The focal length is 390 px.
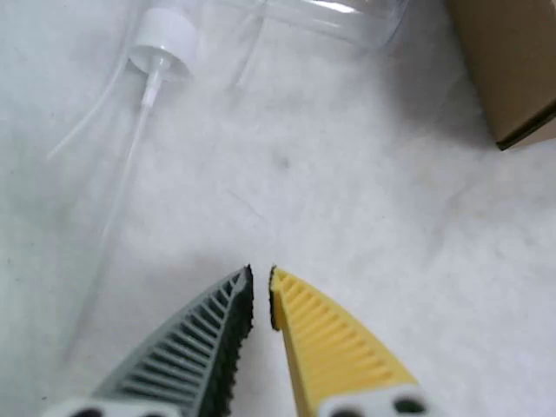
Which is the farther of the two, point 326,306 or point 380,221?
point 380,221

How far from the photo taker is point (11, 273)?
0.155 metres

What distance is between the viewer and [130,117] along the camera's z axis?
0.164m

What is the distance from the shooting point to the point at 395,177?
0.490 ft

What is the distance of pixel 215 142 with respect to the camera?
6.23 inches

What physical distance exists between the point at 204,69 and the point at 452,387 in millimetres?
152

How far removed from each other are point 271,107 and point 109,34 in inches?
3.22

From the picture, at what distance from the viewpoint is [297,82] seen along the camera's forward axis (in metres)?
0.160

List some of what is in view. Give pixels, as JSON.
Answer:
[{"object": "box", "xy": [512, 61]}]

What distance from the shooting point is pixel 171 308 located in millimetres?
147

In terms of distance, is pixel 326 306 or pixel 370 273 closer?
pixel 326 306

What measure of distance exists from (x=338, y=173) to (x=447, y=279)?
0.055 m

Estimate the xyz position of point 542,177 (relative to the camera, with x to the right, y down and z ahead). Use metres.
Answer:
(0.097, -0.012, 0.145)

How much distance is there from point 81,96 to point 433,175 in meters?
0.149

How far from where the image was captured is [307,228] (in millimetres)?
148

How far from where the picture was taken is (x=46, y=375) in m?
0.147

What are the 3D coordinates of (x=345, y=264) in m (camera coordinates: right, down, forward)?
(0.024, 0.020, 0.145)

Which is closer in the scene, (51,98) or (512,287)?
(512,287)
